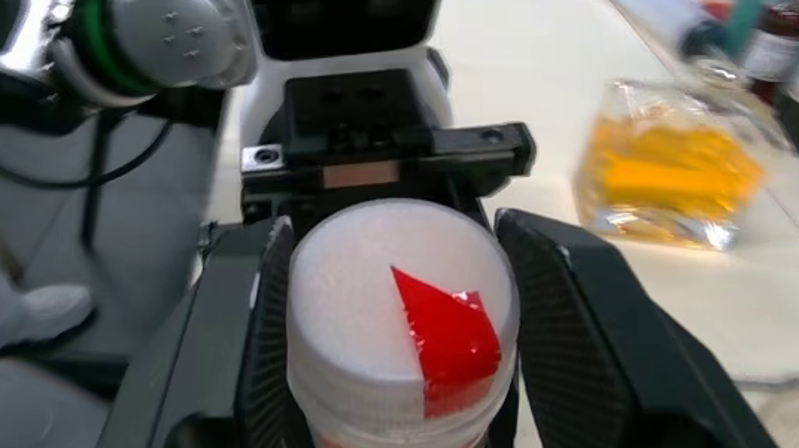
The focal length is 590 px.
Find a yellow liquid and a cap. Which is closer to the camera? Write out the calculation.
Yellow liquid: pixel (662, 183), depth ≈ 35.0 cm
Cap: pixel (355, 362), depth ≈ 8.2 cm
Depths: 8.2 < 35.0
Answer: cap
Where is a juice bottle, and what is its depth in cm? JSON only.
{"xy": [404, 302], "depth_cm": 8.7}
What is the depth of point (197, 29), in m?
0.249
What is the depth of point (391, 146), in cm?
14.0
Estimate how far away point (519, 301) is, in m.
0.089
